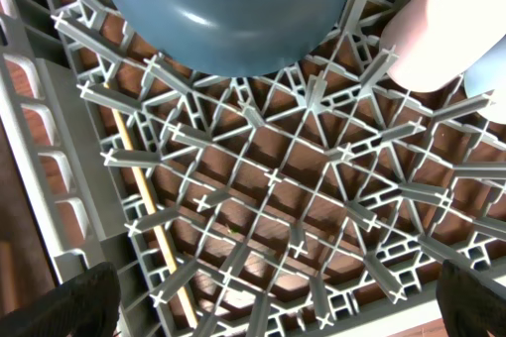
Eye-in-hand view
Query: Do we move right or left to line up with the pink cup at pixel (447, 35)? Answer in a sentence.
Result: In the photo, the pink cup at pixel (447, 35) is found to the right of the gripper.
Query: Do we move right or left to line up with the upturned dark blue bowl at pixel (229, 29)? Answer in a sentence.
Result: In the photo, the upturned dark blue bowl at pixel (229, 29) is found to the left of the gripper.
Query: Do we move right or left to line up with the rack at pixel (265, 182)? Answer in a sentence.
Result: In the photo, the rack at pixel (265, 182) is found to the left of the gripper.
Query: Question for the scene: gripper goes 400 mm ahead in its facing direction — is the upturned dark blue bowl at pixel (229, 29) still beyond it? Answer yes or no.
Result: no
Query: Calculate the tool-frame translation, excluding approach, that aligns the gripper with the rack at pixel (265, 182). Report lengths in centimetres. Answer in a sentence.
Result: To center the rack at pixel (265, 182) on the tool axis, the gripper moves 1.6 cm left and 7.0 cm down.
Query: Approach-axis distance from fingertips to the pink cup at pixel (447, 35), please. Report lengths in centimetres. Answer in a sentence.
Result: Along where the gripper points, the separation between its tips and the pink cup at pixel (447, 35) is 15.6 cm.
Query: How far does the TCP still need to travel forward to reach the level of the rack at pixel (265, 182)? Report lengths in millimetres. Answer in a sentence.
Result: The forward distance from the fingertips along the tool axis to the rack at pixel (265, 182) is 210 mm.
